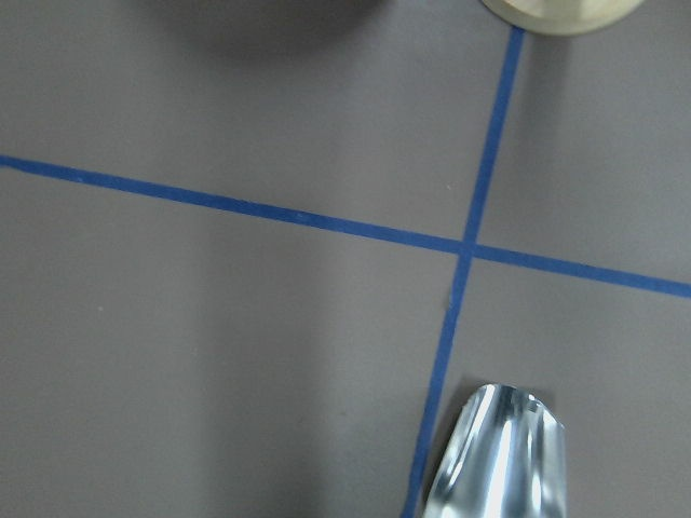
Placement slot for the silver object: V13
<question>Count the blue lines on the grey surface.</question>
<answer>Two blue lines</answer>
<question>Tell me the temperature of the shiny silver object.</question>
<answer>I can't tell its temperature from the photo.</answer>
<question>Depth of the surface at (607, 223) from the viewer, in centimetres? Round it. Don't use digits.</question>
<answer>thirty-five centimetres</answer>
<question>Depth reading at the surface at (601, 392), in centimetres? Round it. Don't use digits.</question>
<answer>thirty-six centimetres</answer>
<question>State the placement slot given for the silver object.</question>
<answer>The placement slot for the silver object is V13.</answer>
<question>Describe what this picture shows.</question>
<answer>A grey surface marked with blue lines, with a shiny silver tapered object at the bottom right and part of a rounded cream-coloured object at the top right.</answer>
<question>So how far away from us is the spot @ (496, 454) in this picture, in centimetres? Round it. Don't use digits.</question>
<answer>thirty-five centimetres</answer>
